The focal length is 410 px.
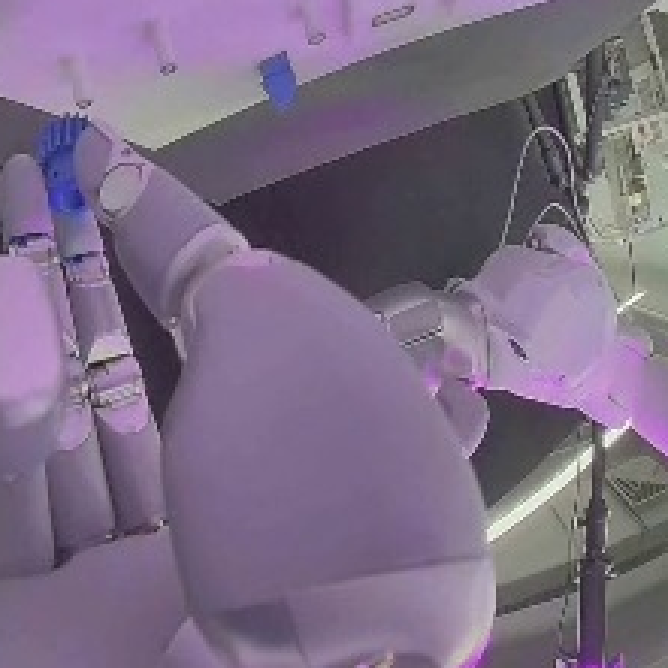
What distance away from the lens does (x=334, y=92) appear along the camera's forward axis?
1.097ft

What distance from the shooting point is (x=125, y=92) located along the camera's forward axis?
189 millimetres

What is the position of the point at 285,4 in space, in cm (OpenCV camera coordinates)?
(-1.5, -12.8, 17.5)

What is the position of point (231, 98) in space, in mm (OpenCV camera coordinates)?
(-67, -135, 265)

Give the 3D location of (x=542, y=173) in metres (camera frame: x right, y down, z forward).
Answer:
(0.425, -0.234, 0.762)

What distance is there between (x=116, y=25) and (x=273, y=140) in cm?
30.2

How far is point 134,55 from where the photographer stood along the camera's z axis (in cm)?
16.0

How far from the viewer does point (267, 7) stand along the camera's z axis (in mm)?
171

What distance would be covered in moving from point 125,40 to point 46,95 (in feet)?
0.170

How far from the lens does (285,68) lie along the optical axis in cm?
22.8

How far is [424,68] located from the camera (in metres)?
0.349

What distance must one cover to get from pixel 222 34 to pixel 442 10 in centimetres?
14.3

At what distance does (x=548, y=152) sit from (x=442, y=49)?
1.724 feet

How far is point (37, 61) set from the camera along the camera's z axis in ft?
0.410

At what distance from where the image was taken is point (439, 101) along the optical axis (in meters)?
0.493

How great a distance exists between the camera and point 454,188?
82.0cm
